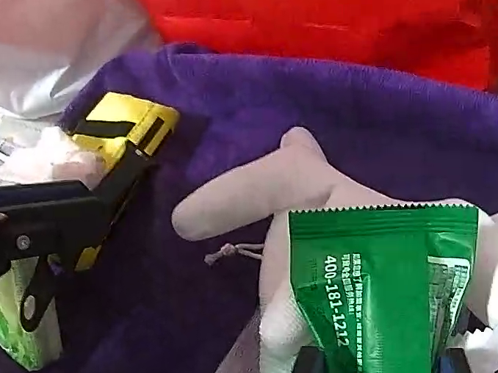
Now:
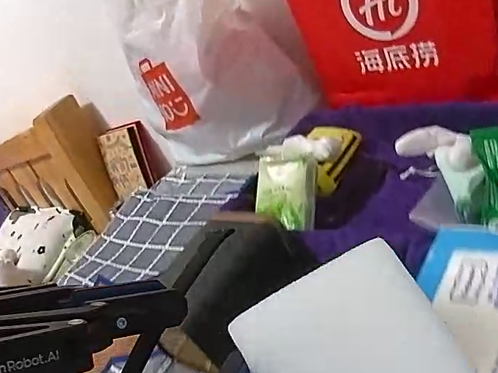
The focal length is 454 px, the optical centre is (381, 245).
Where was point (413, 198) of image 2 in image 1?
[210, 341]
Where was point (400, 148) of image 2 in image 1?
[184, 221]
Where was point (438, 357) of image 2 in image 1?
out of view
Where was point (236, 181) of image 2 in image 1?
hidden
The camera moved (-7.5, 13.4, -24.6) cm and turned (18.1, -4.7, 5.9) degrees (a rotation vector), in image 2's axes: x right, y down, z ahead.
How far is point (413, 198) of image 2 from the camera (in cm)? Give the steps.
In image 1: (210, 341)
Lens distortion: too large to triangulate
Depth ≈ 39.5 cm
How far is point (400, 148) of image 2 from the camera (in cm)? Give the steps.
In image 1: (184, 221)
Lens distortion: too large to triangulate
Depth ≈ 39.8 cm
